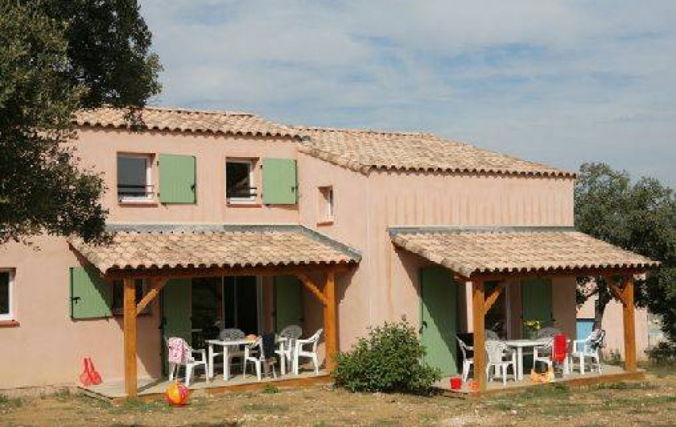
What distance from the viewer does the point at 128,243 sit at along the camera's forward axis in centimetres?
1716

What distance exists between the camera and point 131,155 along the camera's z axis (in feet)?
61.2

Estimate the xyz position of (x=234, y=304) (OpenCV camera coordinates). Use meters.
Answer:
(-2.15, 1.88, 19.53)

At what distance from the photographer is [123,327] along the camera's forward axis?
1789 centimetres

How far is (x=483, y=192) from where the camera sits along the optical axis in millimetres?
19516

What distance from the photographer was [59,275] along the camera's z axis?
1750cm

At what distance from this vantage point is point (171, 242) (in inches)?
696

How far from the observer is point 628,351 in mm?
18906

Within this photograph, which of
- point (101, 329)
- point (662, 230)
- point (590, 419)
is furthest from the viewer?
point (662, 230)

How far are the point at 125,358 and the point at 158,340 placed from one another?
2.21 m

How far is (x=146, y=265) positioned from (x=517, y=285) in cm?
784

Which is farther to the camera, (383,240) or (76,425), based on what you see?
(383,240)

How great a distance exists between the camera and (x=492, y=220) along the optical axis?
19.6m

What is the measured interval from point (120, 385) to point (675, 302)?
13.2 meters

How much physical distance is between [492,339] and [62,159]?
973 centimetres

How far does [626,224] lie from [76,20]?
15544mm

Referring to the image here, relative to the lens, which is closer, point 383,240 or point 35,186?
point 35,186

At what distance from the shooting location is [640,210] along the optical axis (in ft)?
73.7

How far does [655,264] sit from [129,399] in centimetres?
1060

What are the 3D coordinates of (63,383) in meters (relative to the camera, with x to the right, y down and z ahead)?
(-5.07, 3.14, 17.31)

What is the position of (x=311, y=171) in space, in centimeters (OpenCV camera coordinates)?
(-57, -89, 1977)

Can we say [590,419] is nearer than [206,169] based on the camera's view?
Yes

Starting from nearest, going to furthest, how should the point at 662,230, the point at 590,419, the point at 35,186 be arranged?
the point at 35,186
the point at 590,419
the point at 662,230
